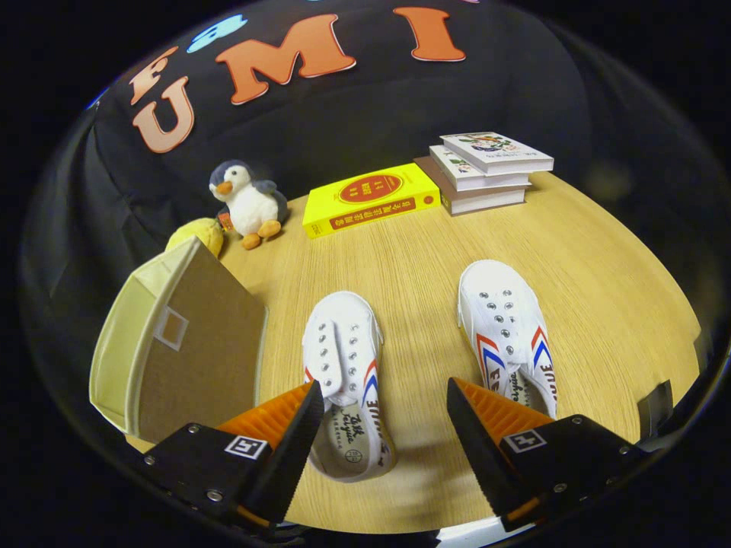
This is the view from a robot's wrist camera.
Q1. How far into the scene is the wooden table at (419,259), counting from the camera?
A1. 35.7 centimeters

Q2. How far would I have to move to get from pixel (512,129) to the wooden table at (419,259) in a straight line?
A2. 65.2 centimeters

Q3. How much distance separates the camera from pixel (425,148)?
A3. 63.7 centimeters

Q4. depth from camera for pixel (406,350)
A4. 26.0 centimeters

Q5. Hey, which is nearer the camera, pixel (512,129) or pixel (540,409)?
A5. pixel (540,409)

